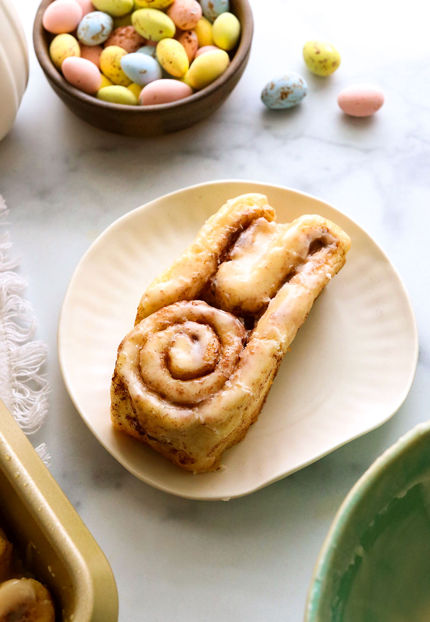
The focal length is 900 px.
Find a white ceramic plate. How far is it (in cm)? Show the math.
Pixel: (309, 377)
Edge pixels: (63, 308), (411, 375)
Span in pixels = sqrt((411 - 63)^2 + (375 - 308)^2) = 354 px
Physical span: about 17.1 cm
Distance from the camera = focal length * physical span / span in pixels = 900 * 17.1 / 354 = 43.5 cm
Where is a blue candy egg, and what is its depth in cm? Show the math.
Pixel: (285, 91)
Edge pixels: (261, 100), (306, 82)
Span in pixels = sqrt((306 - 261)^2 + (100 - 82)^2) = 48 px
Physical span: about 2.7 cm
Distance from the camera = focal length * physical span / span in pixels = 900 * 2.7 / 48 = 50.6 cm
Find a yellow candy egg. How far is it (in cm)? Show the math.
Pixel: (207, 68)
Edge pixels: (186, 83), (227, 53)
Span in pixels = sqrt((227 - 186)^2 + (83 - 53)^2) = 51 px
Physical span: about 2.6 cm
Distance from the camera = focal length * physical span / span in pixels = 900 * 2.6 / 51 = 45.9 cm
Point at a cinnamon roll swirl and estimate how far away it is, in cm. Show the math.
Pixel: (219, 330)
Edge pixels: (147, 444), (301, 216)
Span in pixels = sqrt((301 - 147)^2 + (444 - 216)^2) = 275 px
Physical span: about 12.3 cm
Distance from the camera = focal length * physical span / span in pixels = 900 * 12.3 / 275 = 40.3 cm
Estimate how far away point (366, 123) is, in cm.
51.8
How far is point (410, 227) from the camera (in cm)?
48.8
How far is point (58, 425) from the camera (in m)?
0.430
